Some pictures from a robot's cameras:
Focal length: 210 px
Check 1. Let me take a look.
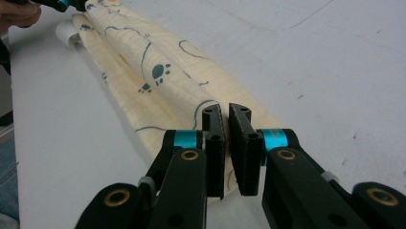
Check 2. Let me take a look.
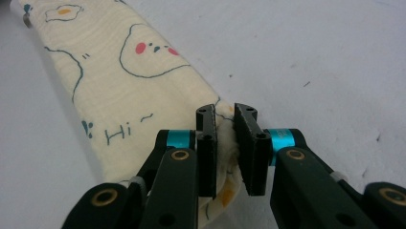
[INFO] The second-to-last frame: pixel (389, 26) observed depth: 6 inches
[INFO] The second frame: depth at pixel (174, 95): 4 inches
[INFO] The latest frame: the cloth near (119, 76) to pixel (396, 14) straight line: 7 inches
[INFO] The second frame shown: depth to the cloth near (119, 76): 5 inches
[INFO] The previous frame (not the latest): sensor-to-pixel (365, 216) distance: 2 inches
